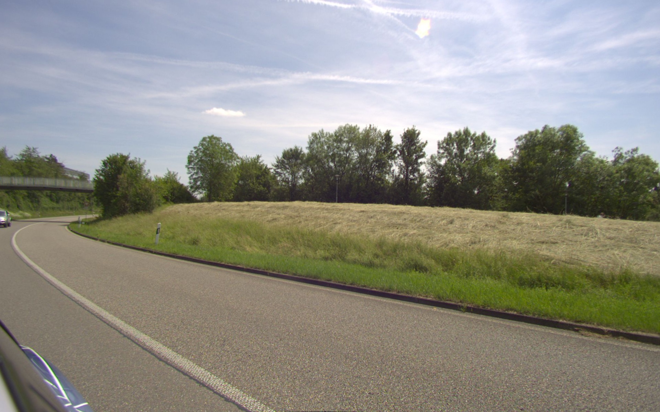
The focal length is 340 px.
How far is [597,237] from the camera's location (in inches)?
374

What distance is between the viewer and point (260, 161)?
7100 cm

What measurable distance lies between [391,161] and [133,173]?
108 feet

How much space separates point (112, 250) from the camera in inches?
593

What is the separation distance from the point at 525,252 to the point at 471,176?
33229 millimetres

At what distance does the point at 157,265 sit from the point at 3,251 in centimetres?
866

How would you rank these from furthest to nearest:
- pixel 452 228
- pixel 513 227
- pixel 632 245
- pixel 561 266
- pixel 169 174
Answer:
1. pixel 169 174
2. pixel 452 228
3. pixel 513 227
4. pixel 632 245
5. pixel 561 266

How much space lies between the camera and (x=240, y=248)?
540 inches

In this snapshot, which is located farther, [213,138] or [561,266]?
[213,138]

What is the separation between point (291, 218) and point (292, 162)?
38904 mm

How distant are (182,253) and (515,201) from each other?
111ft

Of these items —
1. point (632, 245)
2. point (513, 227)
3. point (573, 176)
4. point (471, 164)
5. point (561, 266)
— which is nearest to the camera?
point (561, 266)

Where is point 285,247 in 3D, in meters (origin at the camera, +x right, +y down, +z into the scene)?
(-1.41, 1.51, 12.43)

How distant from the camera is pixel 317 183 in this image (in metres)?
56.6

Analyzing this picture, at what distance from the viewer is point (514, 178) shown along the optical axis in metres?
33.9

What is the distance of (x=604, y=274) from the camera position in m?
6.67

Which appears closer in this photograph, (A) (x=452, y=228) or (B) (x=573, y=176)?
(A) (x=452, y=228)

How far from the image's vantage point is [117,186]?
46558 millimetres

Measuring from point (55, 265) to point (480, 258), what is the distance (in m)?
11.7

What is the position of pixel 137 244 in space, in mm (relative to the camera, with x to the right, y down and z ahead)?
(-8644, 1793, 15802)

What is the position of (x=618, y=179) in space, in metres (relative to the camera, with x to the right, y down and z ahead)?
(29.36, -2.44, 34.33)

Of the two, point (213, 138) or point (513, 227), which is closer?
point (513, 227)

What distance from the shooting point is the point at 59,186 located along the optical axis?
53995 millimetres
